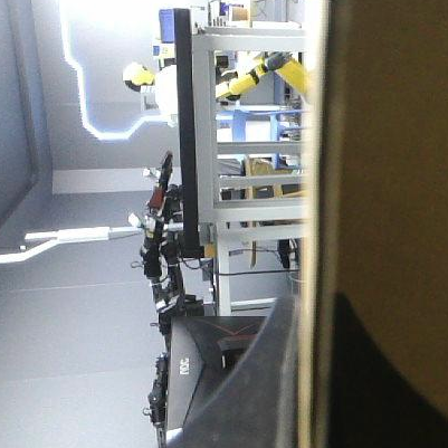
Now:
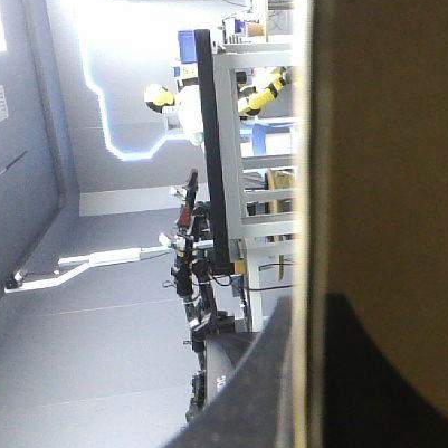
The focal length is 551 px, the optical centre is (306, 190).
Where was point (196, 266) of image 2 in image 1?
[165, 248]
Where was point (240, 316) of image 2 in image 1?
[209, 300]
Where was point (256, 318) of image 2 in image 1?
[224, 303]
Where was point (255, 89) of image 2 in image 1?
[236, 75]
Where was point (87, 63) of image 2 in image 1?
[67, 37]
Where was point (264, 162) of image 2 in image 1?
[242, 149]
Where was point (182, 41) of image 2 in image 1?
[163, 20]
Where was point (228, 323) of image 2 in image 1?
[196, 307]
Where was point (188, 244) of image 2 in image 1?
[158, 225]
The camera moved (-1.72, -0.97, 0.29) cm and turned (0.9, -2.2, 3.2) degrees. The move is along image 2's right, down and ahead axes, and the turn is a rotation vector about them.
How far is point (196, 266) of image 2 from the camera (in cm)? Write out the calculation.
Match in image 1: (165, 248)
Lens distortion: small
Without the rotation = (165, 248) rotated by (-0.9, 2.2, -3.2) degrees = (191, 263)
Disparity in x = 191 - 196 = -5 px, too small to triangulate
Estimated depth ≈ 205.0 cm
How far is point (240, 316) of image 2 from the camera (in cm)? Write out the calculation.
Match in image 1: (209, 300)
Lens distortion: small
Without the rotation = (209, 300) rotated by (-0.9, 2.2, -3.2) degrees = (237, 313)
Disparity in x = 237 - 240 = -3 px, too small to triangulate
Estimated depth ≈ 241.8 cm
